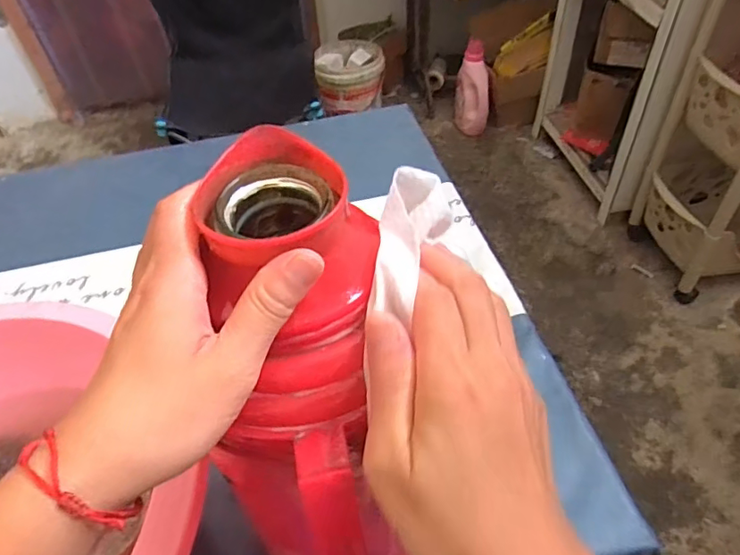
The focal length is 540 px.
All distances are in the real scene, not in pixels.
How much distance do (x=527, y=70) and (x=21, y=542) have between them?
178.4 centimetres

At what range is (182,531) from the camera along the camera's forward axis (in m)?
0.338

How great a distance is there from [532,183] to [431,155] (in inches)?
34.27

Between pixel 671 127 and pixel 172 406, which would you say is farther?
pixel 671 127

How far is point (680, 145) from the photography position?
1.341 m

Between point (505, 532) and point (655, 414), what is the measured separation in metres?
1.141

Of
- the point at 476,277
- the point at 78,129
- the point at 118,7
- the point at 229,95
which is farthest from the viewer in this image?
the point at 78,129

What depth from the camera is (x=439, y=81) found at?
1.965 meters

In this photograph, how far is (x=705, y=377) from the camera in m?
1.198

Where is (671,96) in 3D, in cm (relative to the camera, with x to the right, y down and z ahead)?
(66.7, -40.0, 119.8)

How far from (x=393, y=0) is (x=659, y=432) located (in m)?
1.681

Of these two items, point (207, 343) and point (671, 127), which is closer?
point (207, 343)

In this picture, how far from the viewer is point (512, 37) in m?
1.702

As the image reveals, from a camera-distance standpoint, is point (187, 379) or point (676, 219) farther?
point (676, 219)

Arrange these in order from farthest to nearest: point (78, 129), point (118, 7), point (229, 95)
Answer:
point (78, 129)
point (118, 7)
point (229, 95)

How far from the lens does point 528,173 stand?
1.704m

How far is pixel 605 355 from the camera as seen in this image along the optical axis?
4.188ft

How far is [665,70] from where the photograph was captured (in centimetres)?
116.6

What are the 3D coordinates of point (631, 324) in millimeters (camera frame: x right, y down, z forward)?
(624, 112, 1293)

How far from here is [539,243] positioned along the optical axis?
1.510 metres

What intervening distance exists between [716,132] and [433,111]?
3.530 ft

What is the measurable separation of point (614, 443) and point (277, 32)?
4.502ft

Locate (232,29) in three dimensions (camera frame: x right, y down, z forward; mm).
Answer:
(-396, -713, 1561)
